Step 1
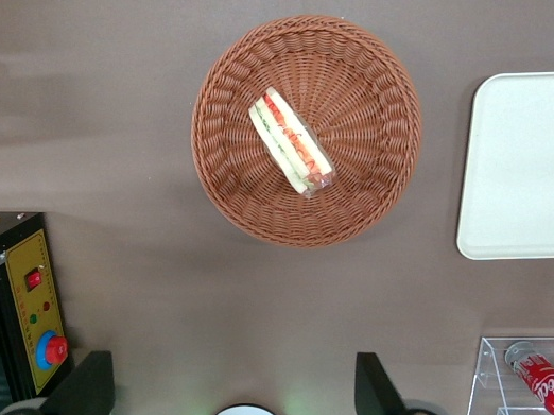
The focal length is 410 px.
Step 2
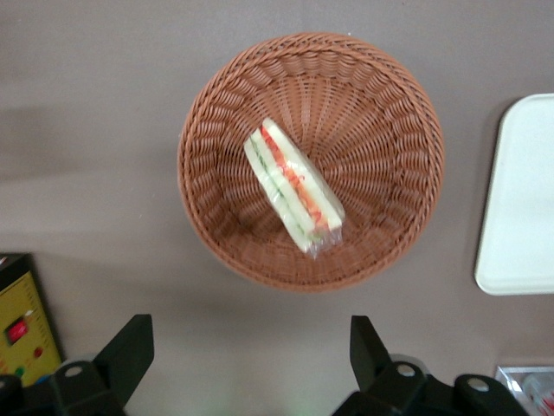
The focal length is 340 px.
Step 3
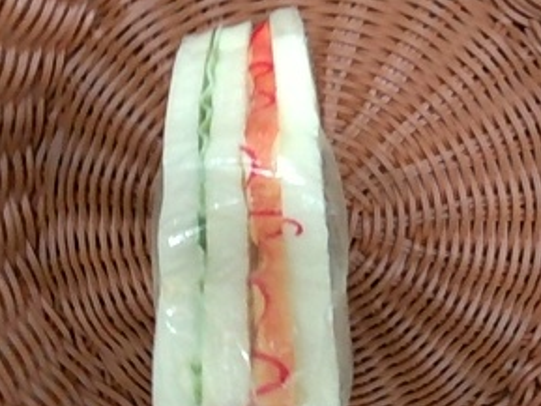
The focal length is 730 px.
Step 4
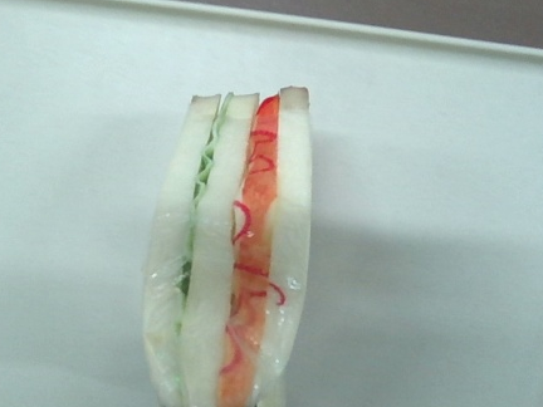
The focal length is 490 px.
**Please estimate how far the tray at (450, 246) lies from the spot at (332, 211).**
6.9 cm.

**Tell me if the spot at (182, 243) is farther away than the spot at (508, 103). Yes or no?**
No.

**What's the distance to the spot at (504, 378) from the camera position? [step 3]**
29.5 cm.

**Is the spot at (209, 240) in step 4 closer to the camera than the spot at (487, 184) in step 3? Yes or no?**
Yes.

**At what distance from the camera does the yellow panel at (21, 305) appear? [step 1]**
55.6 cm.

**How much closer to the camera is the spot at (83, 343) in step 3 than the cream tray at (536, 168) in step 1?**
28.3 cm.

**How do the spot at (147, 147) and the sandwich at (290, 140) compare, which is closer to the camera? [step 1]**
The sandwich at (290, 140).

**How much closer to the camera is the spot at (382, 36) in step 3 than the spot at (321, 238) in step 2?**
4.8 cm.

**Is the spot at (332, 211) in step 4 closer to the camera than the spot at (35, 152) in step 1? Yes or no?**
Yes.

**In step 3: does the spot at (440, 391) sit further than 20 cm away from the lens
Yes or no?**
Yes.

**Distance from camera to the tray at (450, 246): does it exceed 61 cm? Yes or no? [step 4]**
No.

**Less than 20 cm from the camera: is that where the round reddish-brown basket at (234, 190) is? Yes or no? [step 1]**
No.

